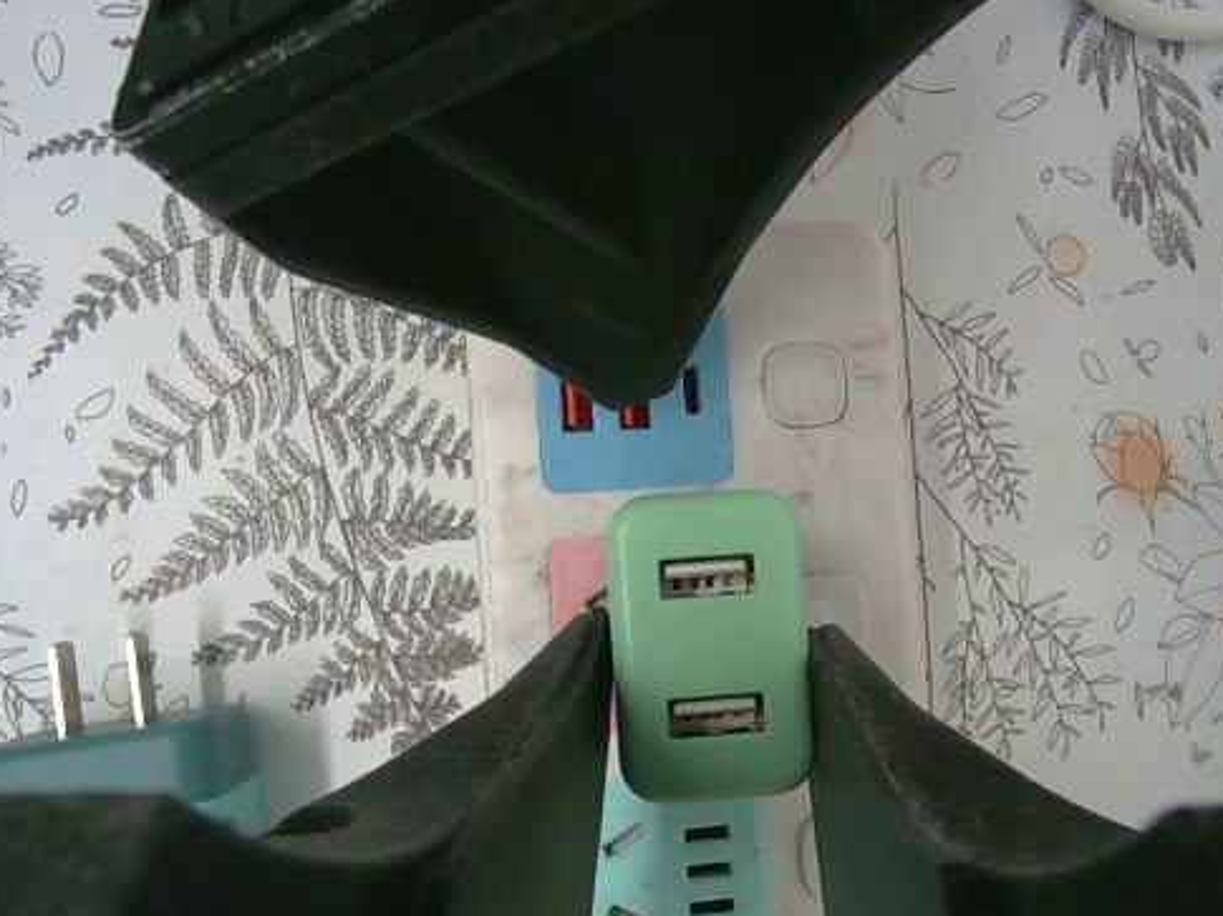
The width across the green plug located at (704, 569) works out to 1.0 in.
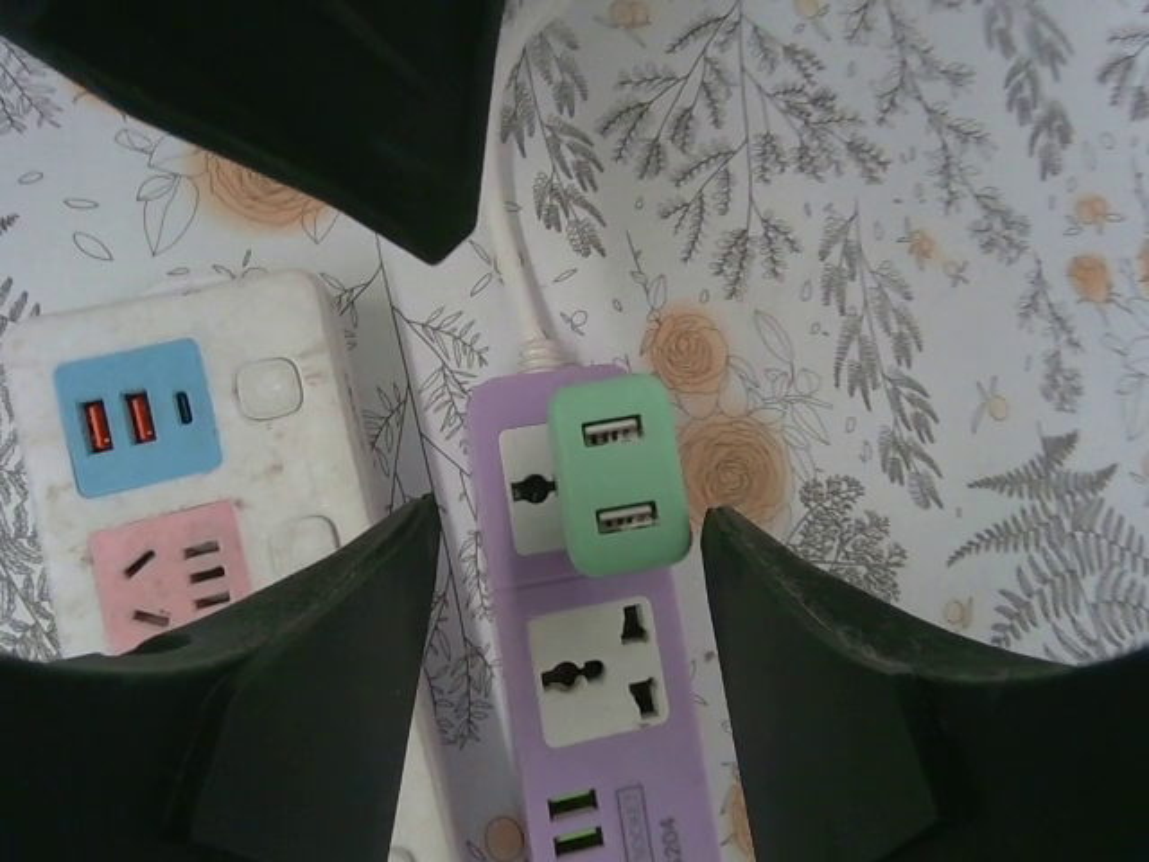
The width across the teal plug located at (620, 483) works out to 1.0 in.
